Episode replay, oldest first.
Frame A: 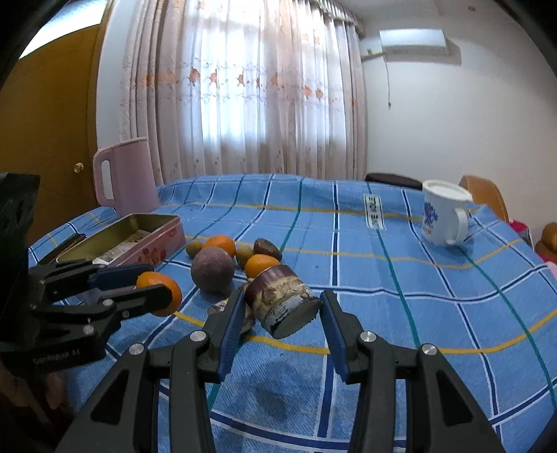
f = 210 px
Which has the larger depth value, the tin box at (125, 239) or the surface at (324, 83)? The surface at (324, 83).
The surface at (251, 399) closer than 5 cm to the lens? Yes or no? No.
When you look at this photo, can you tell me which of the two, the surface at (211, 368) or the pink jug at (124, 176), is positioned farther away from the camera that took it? The pink jug at (124, 176).
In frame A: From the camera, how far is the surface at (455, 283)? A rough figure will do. 21 cm.
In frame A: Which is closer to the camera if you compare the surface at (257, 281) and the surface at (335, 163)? The surface at (257, 281).
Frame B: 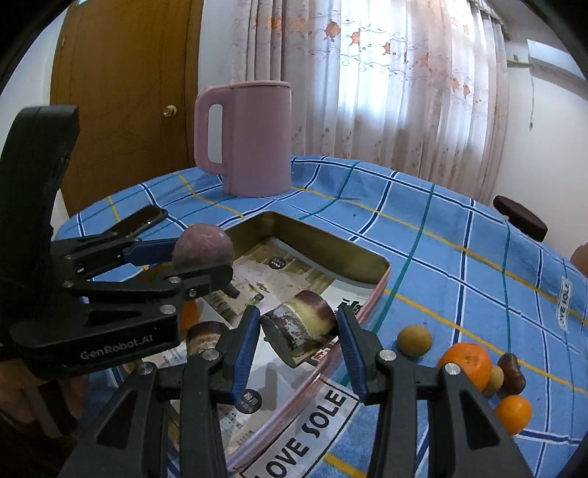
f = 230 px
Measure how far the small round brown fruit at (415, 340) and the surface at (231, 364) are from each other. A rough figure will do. 14 cm.
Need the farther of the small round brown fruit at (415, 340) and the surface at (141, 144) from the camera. The surface at (141, 144).
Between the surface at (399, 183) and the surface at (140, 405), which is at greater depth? The surface at (399, 183).
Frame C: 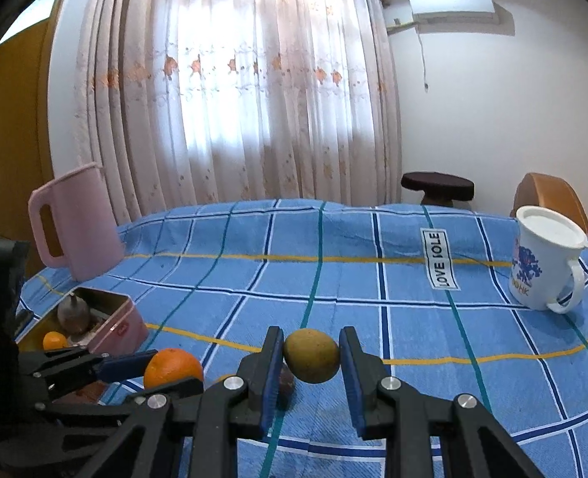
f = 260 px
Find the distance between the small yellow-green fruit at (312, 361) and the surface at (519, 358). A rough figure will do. 20 cm.
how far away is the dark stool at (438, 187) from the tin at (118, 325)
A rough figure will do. 195 cm.
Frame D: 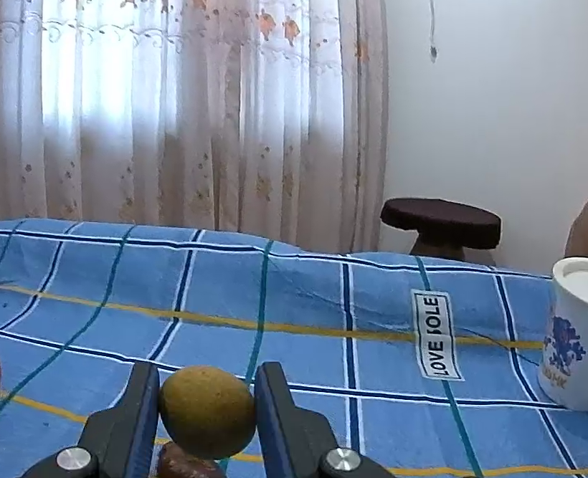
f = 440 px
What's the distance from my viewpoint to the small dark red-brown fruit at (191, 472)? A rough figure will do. 18 cm.
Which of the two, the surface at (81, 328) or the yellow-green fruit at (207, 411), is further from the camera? The surface at (81, 328).
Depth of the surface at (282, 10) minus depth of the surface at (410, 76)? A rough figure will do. -70 cm.
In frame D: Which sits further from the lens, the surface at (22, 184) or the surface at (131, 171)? The surface at (131, 171).
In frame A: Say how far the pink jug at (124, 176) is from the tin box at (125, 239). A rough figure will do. 22 cm.
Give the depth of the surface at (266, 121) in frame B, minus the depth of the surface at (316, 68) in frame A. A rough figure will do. -111 cm.
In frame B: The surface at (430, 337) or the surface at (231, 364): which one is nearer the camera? The surface at (231, 364).
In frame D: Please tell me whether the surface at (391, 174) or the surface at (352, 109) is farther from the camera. The surface at (391, 174).
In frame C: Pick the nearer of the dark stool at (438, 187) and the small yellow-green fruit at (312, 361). The small yellow-green fruit.
